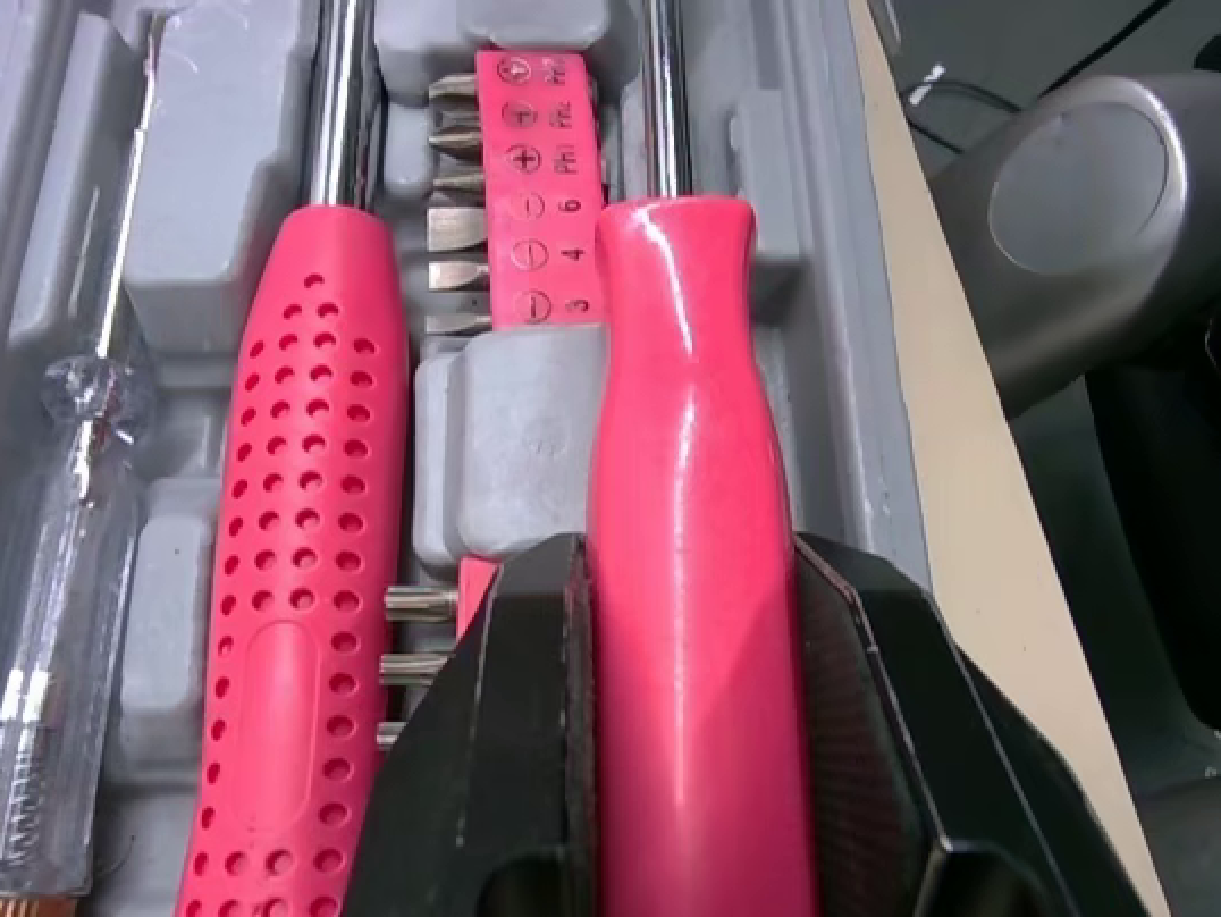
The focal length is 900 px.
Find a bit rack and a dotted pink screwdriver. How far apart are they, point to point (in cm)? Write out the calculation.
Bit rack: at (518, 175), depth ≈ 12.0 cm
Dotted pink screwdriver: at (291, 568), depth ≈ 9.7 cm
Difference in the image plane ≈ 5.6 cm
Depth difference = 12.0 − 9.7 = 2.3 cm
Total distance = √(difference in the image plane² + depth difference²) = √(5.6² + 2.3²) = 6.1 cm
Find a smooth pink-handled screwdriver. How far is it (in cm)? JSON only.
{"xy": [693, 636], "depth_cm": 8.2}
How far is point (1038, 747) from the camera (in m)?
0.062
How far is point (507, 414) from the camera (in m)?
0.103
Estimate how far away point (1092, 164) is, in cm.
29.0
